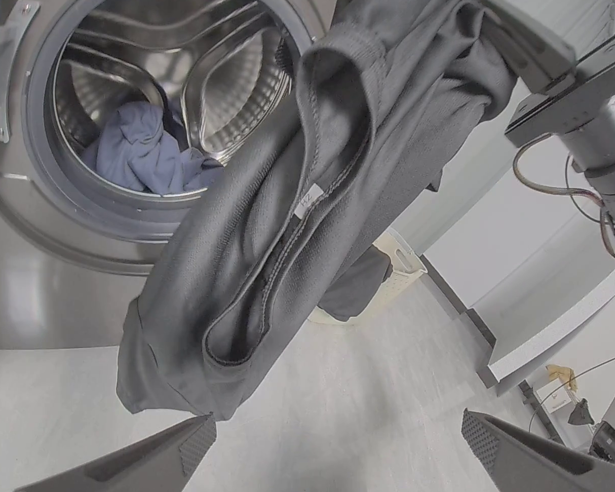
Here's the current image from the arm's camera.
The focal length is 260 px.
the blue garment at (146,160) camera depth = 0.376 metres.
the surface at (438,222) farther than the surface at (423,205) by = 0.347 metres.
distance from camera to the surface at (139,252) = 0.339 metres.
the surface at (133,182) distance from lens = 0.372 metres.
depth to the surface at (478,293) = 1.979 metres.
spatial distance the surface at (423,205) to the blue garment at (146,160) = 1.725 metres.
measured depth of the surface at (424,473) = 0.597 metres.
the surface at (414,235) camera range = 2.049 metres.
